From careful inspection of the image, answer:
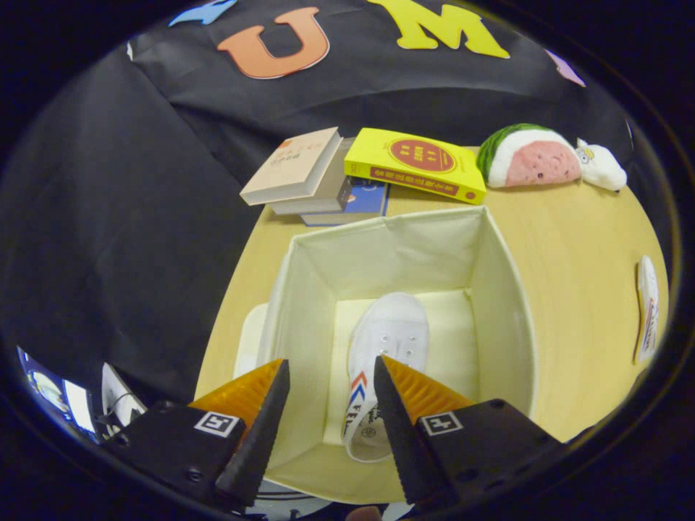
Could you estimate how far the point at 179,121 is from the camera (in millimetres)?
483

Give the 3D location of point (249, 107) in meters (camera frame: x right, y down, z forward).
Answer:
(-0.292, -0.549, 0.517)

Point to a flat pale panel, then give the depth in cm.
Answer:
(248, 340), 34.7 cm

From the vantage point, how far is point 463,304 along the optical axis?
0.917ft

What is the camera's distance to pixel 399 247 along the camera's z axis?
9.55 inches

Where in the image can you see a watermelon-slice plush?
[527, 158]

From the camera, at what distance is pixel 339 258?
0.27 m

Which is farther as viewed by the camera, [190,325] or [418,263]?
[190,325]

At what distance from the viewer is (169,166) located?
0.52 meters

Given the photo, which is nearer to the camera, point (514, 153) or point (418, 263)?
point (418, 263)

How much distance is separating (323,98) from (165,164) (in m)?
0.54

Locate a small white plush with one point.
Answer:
(601, 168)

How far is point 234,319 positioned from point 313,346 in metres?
0.23

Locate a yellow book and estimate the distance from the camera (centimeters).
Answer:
[414, 165], 37.6 centimeters

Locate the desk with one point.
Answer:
(581, 304)

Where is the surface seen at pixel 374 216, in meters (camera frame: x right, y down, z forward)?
(0.049, -0.090, 0.410)

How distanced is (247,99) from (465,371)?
88.7cm

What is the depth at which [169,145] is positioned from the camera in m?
0.49

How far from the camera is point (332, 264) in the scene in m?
0.27

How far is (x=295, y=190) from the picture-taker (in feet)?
1.26

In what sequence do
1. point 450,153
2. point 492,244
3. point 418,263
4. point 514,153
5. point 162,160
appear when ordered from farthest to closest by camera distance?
point 162,160
point 450,153
point 514,153
point 418,263
point 492,244

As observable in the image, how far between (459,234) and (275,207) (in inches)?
13.85
